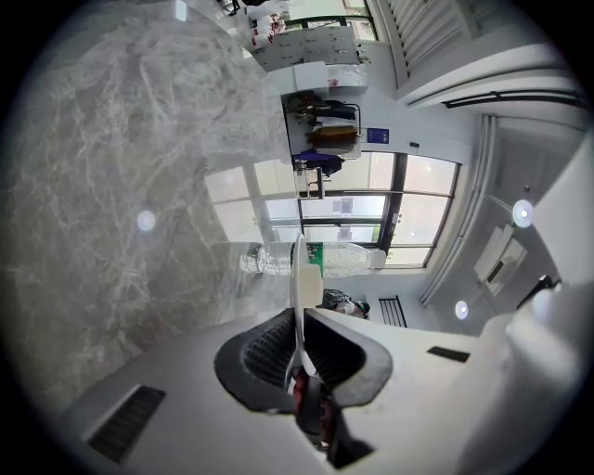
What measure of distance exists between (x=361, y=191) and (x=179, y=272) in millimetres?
3740

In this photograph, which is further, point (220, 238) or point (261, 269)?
point (261, 269)

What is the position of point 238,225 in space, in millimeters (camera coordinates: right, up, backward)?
(-94, 20, -209)

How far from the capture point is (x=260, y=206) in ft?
0.910

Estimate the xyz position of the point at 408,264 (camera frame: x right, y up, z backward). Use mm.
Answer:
(3796, -915, -4103)

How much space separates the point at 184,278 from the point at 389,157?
3.873 metres

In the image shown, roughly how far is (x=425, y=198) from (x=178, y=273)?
456.7cm

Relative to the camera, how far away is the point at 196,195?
129 millimetres

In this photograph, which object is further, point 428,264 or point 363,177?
point 428,264

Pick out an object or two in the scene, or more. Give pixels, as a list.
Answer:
- plate (299, 288)

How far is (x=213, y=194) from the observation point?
153mm

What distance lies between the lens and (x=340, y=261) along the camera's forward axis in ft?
0.760

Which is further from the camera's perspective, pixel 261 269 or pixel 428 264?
pixel 428 264

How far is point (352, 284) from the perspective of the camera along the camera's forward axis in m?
4.443

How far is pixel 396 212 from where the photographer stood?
10.709ft

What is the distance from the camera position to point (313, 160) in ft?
8.554

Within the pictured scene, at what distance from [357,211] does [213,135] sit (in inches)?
150.52

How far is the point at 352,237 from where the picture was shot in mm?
3963
